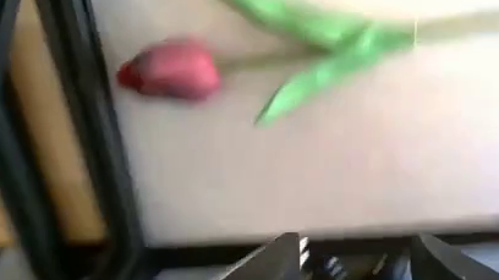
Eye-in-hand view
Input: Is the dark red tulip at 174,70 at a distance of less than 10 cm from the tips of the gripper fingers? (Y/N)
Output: N
